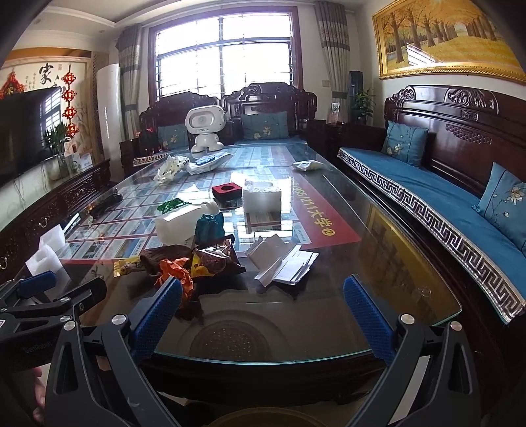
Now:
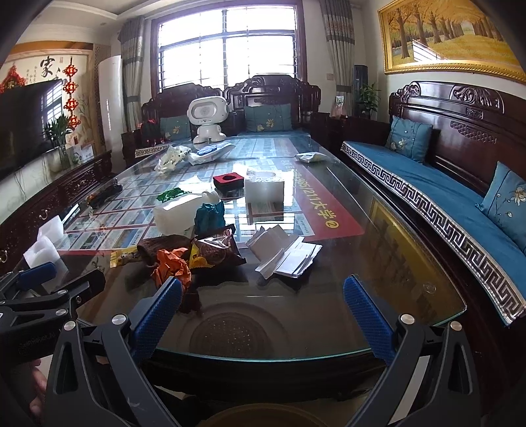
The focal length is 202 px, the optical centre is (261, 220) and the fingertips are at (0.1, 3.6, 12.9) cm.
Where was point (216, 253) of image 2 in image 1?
[217, 262]
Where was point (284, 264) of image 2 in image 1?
[282, 272]
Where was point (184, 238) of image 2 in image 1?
[185, 248]
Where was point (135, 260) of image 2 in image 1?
[138, 270]
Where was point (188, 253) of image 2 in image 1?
[189, 262]
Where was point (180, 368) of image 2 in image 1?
[181, 372]
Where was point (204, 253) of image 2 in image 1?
[205, 262]
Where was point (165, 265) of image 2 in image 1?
[168, 275]
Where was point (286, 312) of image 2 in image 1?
[285, 319]
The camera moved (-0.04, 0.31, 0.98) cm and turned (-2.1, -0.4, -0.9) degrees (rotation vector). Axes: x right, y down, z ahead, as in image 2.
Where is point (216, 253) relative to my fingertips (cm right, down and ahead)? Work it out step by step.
Same point in image 1: (217, 262)
Lens distortion: small
Corrected for the turn = (217, 262) rotated by (2.1, 0.4, 0.9) degrees = (218, 254)
Shift in x = 218 - 216 = 2 px, too small to triangulate
Estimated depth ≈ 25.6 cm
Right of the camera = (x - centre x) · depth / focal length = (216 - 261) · 25.6 / 202 = -5.7 cm
Down from the camera = (y - centre y) · depth / focal length = (253 - 220) · 25.6 / 202 = 4.2 cm
Offset = (right, down, depth) - fingertips = (-5.7, 4.2, 25.6) - (0.1, 3.6, 12.9) = (-5.8, 0.6, 12.7) cm
Between the fingers? no
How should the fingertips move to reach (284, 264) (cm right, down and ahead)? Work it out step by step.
Same point in image 1: (282, 272)
Lens distortion: small
Corrected for the turn = (282, 272) rotated by (2.1, 0.4, 0.9) degrees = (282, 265)
Shift in x = 282 - 284 = -2 px, too small to triangulate
Estimated depth ≈ 25.7 cm
Right of the camera = (x - centre x) · depth / focal length = (284 - 261) · 25.7 / 202 = 2.9 cm
Down from the camera = (y - centre y) · depth / focal length = (264 - 220) · 25.7 / 202 = 5.6 cm
Offset = (right, down, depth) - fingertips = (2.9, 5.6, 25.7) - (0.1, 3.6, 12.9) = (2.8, 2.0, 12.8) cm
Between the fingers? no
